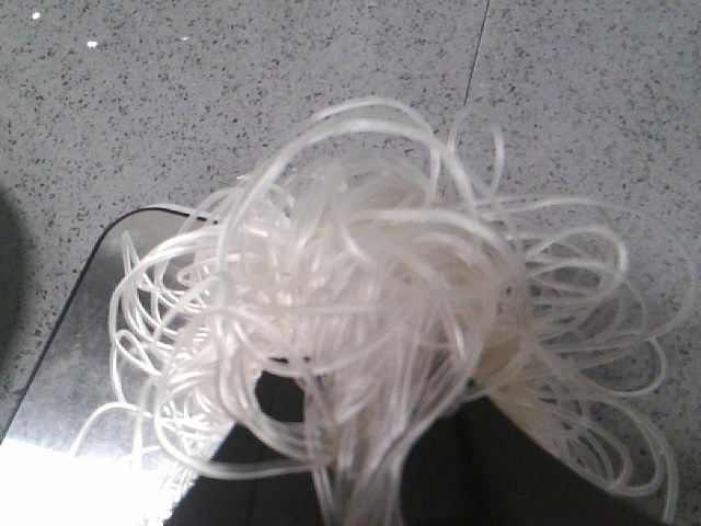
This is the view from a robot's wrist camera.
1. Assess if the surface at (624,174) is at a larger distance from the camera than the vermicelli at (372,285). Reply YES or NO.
YES
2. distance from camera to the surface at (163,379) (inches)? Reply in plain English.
Measured from the camera, the surface at (163,379) is 5.9in away.
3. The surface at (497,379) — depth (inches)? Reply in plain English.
The range from the camera to the surface at (497,379) is 4.3in.
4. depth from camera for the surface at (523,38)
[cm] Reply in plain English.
The surface at (523,38) is at a depth of 27.0cm.
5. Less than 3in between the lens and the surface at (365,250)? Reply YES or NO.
NO
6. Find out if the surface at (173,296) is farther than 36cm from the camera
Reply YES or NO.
NO
